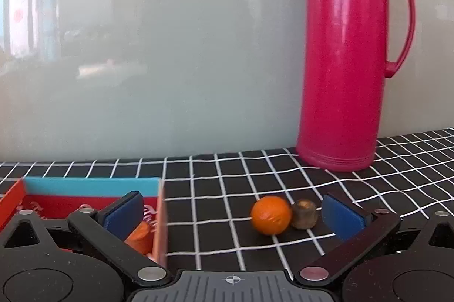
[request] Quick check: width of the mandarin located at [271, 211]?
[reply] approximately 40 millimetres
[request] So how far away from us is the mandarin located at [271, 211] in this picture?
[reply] approximately 254 millimetres
